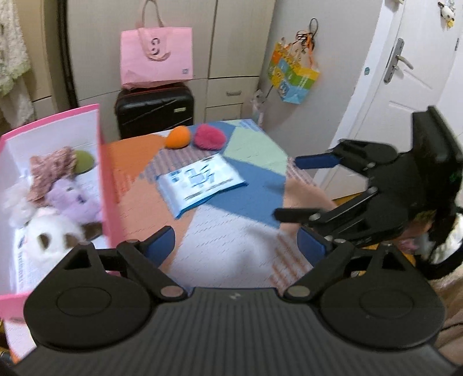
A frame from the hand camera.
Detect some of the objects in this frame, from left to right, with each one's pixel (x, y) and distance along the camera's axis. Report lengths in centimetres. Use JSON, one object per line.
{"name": "purple plush toy", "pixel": [65, 195], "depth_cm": 20.8}
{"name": "green oval object", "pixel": [85, 161], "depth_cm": 30.9}
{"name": "white door", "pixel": [95, 28], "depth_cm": 60.4}
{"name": "black suitcase", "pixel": [140, 112], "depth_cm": 80.5}
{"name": "pink tote bag", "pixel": [154, 57], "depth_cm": 76.0}
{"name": "orange ball", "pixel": [179, 137], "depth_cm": 38.5}
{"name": "white wet wipes pack", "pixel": [183, 189], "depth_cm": 30.7}
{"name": "pink fluffy ball", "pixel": [207, 136], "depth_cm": 38.6}
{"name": "white door", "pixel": [242, 28], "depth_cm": 93.9}
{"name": "colorful gift bag", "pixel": [292, 69], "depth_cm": 82.0}

